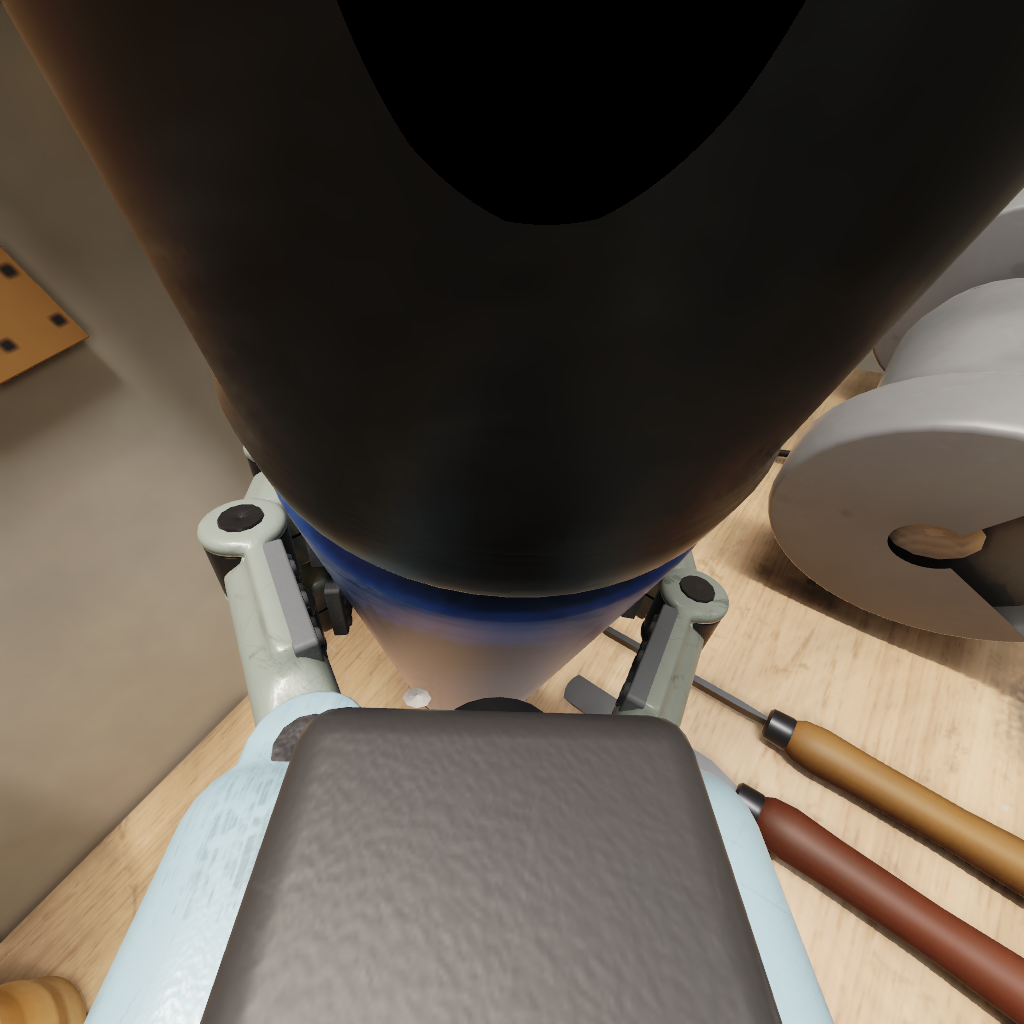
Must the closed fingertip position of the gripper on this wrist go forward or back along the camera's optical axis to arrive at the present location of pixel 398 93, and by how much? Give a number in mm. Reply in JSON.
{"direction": "back", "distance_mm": 127}

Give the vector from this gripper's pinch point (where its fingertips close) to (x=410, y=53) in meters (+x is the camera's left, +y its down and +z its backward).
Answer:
(-0.004, -0.005, 0.128)

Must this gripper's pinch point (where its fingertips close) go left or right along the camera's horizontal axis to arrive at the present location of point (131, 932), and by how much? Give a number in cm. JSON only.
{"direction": "left", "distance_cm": 2.7}

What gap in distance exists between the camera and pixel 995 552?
27.2 centimetres

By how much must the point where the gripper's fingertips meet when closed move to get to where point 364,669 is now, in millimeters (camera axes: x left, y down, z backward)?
(138, 168, -293)

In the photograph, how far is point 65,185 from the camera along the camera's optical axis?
0.757ft

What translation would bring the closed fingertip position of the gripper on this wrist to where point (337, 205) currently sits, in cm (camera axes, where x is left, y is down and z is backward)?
(-0.1, 0.1, 12.8)

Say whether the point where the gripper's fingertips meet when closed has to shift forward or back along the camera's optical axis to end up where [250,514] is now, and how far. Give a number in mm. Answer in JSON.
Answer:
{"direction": "back", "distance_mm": 61}

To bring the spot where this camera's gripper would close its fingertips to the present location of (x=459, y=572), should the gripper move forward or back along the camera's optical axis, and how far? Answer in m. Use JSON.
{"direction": "back", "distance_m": 0.102}

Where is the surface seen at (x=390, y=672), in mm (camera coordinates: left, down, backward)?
(118, 156, -431)

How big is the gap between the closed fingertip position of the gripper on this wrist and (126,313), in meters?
0.278

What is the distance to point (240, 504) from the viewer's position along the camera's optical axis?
0.087 meters

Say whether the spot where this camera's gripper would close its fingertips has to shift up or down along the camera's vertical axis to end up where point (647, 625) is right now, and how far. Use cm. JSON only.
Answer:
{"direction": "down", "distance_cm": 4.0}

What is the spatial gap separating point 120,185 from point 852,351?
0.143 ft

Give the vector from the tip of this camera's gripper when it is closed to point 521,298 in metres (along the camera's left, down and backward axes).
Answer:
(-0.008, 0.004, 0.126)

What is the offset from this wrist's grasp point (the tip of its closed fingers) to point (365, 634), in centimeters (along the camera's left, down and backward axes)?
(14.5, 14.0, -31.8)

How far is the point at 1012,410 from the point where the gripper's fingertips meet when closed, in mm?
268

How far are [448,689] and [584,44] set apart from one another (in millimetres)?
121

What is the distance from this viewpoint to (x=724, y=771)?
1.087ft

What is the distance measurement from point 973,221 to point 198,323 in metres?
0.045
